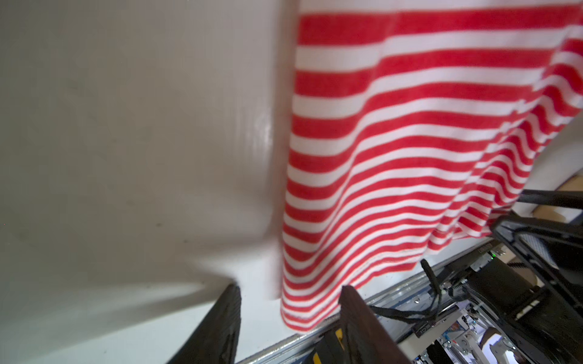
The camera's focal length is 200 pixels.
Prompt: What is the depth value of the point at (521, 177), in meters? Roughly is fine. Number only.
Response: 0.14

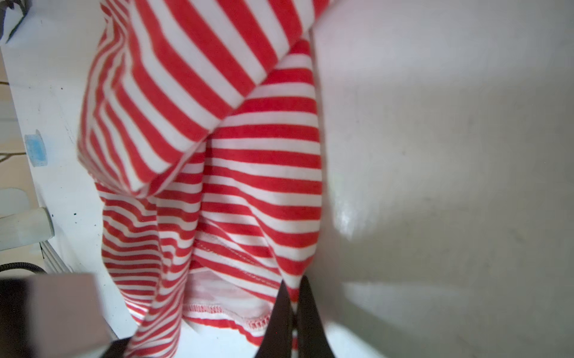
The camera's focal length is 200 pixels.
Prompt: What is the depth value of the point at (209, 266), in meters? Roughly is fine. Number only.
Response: 0.12

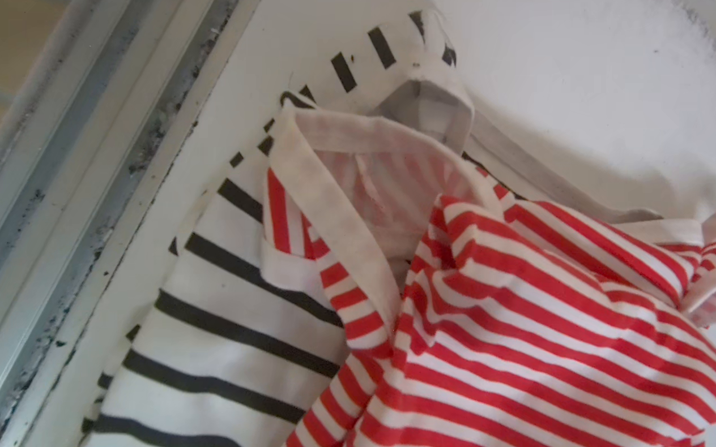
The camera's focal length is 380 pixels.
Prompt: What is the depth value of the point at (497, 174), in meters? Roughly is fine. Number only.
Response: 0.18

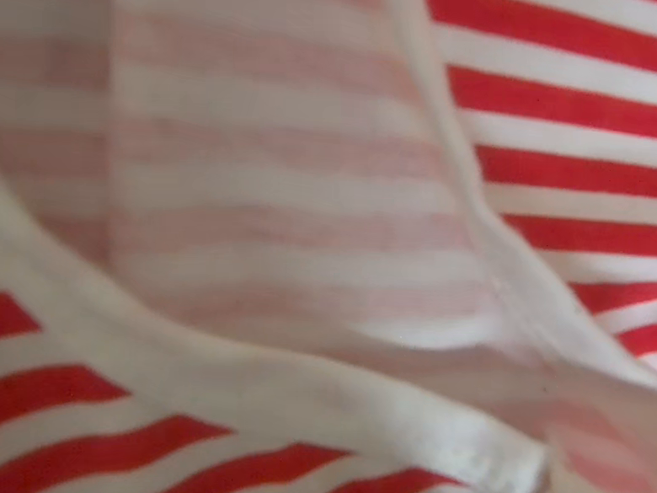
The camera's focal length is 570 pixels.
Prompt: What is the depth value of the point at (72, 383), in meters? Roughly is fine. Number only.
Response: 0.08

